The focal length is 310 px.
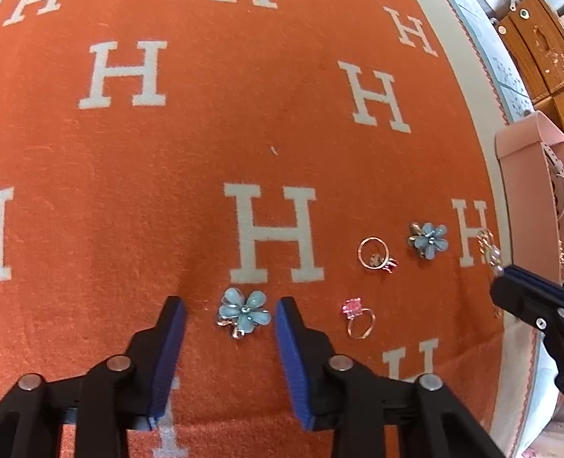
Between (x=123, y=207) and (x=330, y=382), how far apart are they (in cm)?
11.3

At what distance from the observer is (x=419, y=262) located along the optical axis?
0.180 m

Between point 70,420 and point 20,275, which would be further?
point 20,275

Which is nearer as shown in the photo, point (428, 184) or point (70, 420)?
point (70, 420)

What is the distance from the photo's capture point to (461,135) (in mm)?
224

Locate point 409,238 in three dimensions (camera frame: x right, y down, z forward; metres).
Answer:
(0.079, 0.006, 0.178)

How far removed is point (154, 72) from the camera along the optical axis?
142mm

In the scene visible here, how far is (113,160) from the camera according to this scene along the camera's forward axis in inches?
5.08

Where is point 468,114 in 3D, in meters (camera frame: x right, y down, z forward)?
(0.179, -0.104, 0.238)

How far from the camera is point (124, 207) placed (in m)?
0.128

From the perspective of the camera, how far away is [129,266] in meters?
0.125

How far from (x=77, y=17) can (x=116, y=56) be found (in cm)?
5.2

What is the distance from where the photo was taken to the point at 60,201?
117 millimetres

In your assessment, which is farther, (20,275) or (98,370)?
(20,275)

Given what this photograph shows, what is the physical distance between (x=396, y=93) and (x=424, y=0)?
8.72 inches

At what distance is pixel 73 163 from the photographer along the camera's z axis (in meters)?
0.122

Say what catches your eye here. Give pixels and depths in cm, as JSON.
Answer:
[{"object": "blue flower", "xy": [243, 309], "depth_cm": 13.9}, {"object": "orange blanket", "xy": [140, 147], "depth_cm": 13.5}]

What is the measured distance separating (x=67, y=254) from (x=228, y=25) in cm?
16.4
